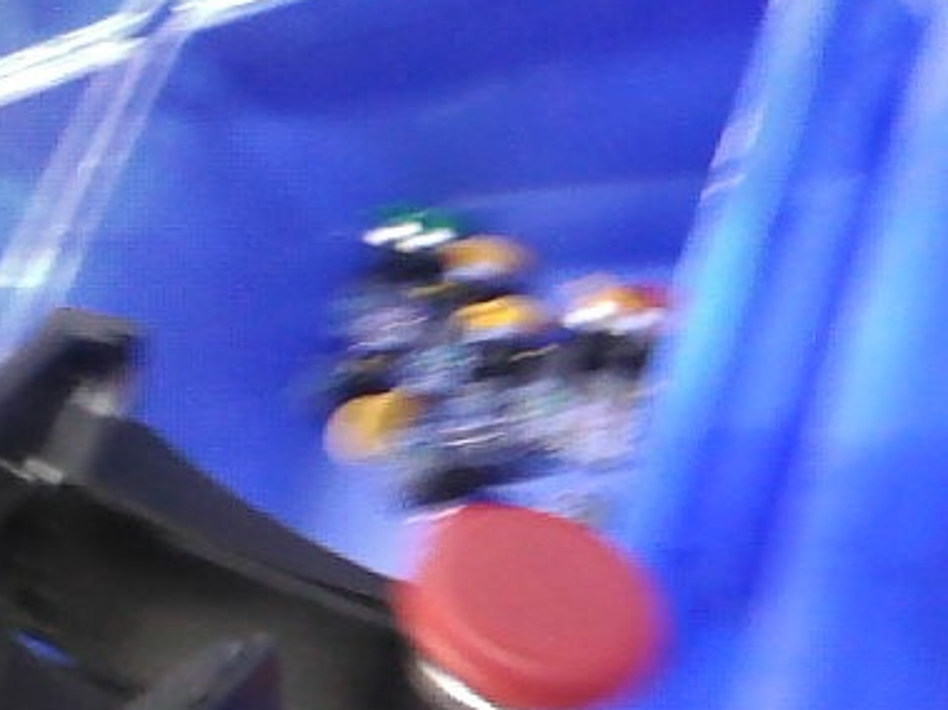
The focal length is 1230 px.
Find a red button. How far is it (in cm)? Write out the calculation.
Location: (526, 606)
Edges: (424, 545), (640, 674)
Span in pixels = sqrt((640 - 424)^2 + (674 - 545)^2) = 252 px
Physical span: about 3.7 cm
Distance = focal length * physical span / span in pixels = 1230 * 3.7 / 252 = 18.1 cm
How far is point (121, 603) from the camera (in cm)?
19.1
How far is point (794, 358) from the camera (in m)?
0.287
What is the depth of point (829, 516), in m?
0.234
